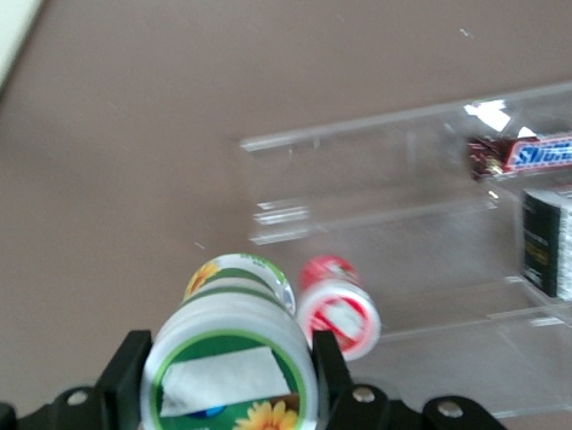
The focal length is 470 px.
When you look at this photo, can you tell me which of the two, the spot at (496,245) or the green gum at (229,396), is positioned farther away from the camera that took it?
the spot at (496,245)
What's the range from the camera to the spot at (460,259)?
about 19.3in
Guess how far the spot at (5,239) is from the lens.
about 19.8in
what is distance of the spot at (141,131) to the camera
about 18.8in
